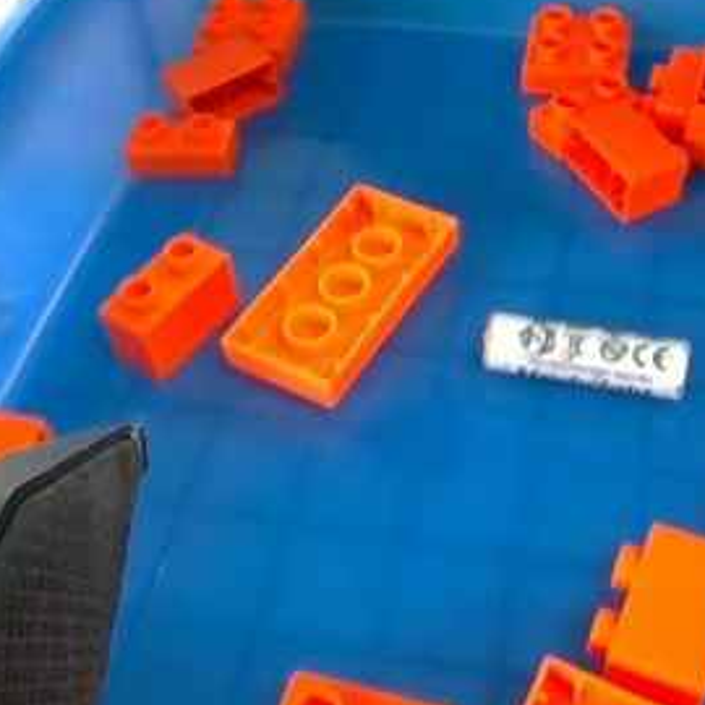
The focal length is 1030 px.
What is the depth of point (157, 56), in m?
0.30
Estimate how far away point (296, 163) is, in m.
0.29
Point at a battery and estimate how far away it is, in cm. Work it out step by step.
Location: (520, 345)
Endpoints: (483, 339), (684, 371)
Size in the image = √((684 - 483)² + (371 - 339)²) = 204 px
Actual size ≈ 4.5 cm
Depth = focal length · actual size / size in the image = 1030 · 4.5 / 204 = 22.7 cm
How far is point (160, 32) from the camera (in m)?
0.30
